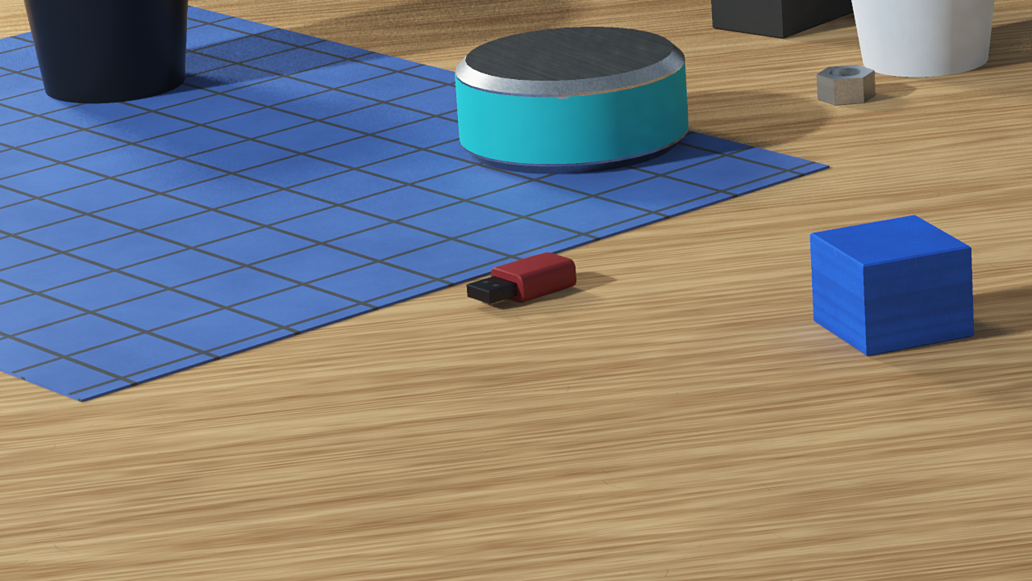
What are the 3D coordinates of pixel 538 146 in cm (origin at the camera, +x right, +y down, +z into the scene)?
(0.8, -5.2, 150.2)

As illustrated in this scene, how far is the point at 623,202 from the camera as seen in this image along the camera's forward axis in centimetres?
146.8

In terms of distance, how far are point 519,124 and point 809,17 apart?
22.3cm

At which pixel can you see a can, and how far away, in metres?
(572, 100), 1.495 metres

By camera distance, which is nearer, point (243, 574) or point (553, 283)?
point (243, 574)

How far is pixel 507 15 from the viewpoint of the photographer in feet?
5.714

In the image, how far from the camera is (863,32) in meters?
1.616

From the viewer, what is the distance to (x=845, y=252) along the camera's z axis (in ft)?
4.268

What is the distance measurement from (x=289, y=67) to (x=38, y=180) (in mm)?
167

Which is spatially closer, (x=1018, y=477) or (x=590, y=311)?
(x=1018, y=477)

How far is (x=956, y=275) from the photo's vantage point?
1.300 m

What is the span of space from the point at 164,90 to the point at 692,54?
211 millimetres

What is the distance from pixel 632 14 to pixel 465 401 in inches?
18.77

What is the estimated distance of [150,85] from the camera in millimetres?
1647

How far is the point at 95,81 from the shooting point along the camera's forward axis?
1.640 metres

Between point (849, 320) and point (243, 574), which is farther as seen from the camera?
point (849, 320)

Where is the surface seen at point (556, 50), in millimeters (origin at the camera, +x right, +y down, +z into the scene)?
(15, -89, 1538)

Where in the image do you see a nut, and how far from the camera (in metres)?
(846, 85), 1.573 metres

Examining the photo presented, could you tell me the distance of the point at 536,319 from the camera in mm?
1353
